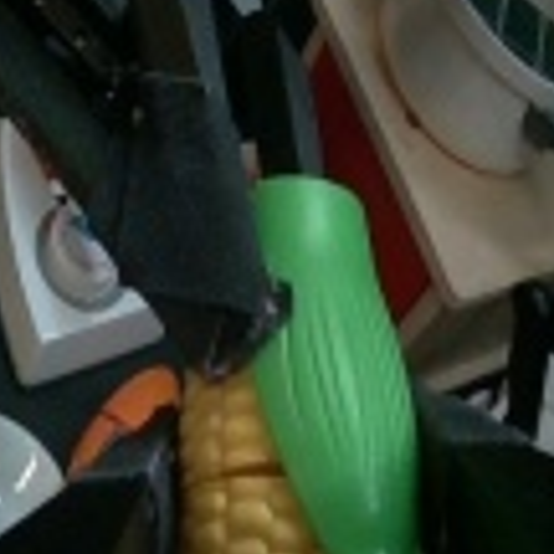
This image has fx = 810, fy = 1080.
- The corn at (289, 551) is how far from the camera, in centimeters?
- 11.2 centimeters.
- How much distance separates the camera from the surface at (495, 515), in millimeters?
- Around 98 millimeters.
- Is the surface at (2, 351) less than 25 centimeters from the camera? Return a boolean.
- False
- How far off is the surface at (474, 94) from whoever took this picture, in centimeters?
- It's 31.3 centimeters away.
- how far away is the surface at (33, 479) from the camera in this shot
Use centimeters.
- Close to 32.9 centimeters.
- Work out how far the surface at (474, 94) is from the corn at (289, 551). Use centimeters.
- roughly 22.8 centimeters
